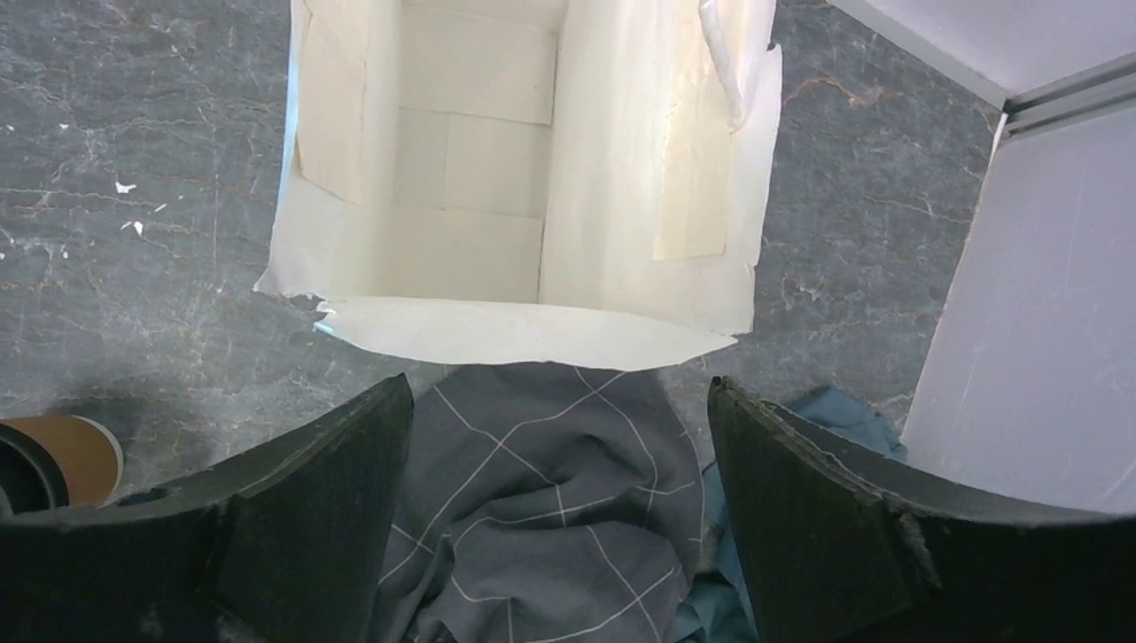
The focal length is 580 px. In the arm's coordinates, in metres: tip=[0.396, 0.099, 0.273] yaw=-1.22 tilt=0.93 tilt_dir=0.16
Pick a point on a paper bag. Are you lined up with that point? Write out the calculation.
Paper bag: pixel (531, 137)
Spot straight below the gripper: (469, 355)
Gap right in the image ~ 0.042 m
Gap up in the image ~ 0.154 m
Image right, in the arm's axes = (cos(yaw), sin(yaw)) = (cos(-1.22), sin(-1.22)) = (0.344, -0.939)
Image up, in the arm's axes = (-sin(yaw), cos(yaw)) = (0.939, 0.344)
Move = gap right * image right + gap up * image up = 0.042 * (0.344, -0.939) + 0.154 * (0.939, 0.344) = (0.159, 0.014) m
Target = tip + move = (0.396, 0.099) + (0.159, 0.014) = (0.555, 0.113) m
Distance to move = sqrt(0.159**2 + 0.014**2) = 0.160 m
Lined up (within 0.02 m)? 0.160 >= 0.02, so no
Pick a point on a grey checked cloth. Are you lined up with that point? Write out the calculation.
Grey checked cloth: pixel (545, 541)
Spot straight below the gripper: (469, 355)
Gap right in the image ~ 0.040 m
Gap up in the image ~ -0.110 m
Image right, in the arm's axes = (cos(yaw), sin(yaw)) = (cos(-1.22), sin(-1.22)) = (0.344, -0.939)
Image up, in the arm's axes = (-sin(yaw), cos(yaw)) = (0.939, 0.344)
Move = gap right * image right + gap up * image up = 0.040 * (0.344, -0.939) + (-0.110) * (0.939, 0.344) = (-0.090, -0.075) m
Target = tip + move = (0.396, 0.099) + (-0.090, -0.075) = (0.306, 0.024) m
Distance to move = sqrt((-0.090)**2 + (-0.075)**2) = 0.117 m
Lined up (within 0.02 m)? 0.117 >= 0.02, so no
